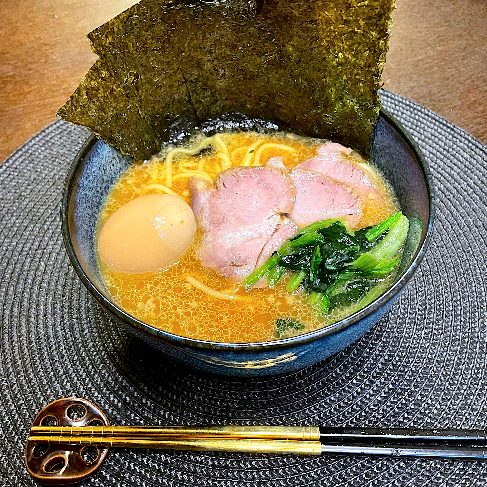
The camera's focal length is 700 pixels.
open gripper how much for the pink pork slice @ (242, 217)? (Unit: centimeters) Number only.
6.5

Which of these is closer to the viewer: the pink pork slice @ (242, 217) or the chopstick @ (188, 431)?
chopstick

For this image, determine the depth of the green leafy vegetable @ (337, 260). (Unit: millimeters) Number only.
378

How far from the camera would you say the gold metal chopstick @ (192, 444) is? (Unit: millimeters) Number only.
341

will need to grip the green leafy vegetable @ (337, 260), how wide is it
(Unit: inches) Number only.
1.8

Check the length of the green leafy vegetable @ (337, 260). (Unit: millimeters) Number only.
90

